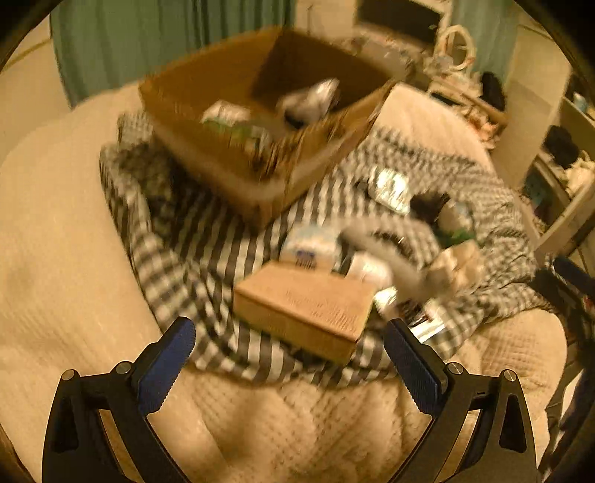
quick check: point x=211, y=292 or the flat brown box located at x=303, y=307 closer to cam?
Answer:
The flat brown box located at x=303, y=307.
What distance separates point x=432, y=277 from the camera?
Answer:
0.215 meters.
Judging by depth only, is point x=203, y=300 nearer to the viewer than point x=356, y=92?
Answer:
Yes.
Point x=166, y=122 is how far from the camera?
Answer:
0.183 meters.
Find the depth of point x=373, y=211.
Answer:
0.297 meters.
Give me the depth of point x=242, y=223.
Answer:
0.271 meters.
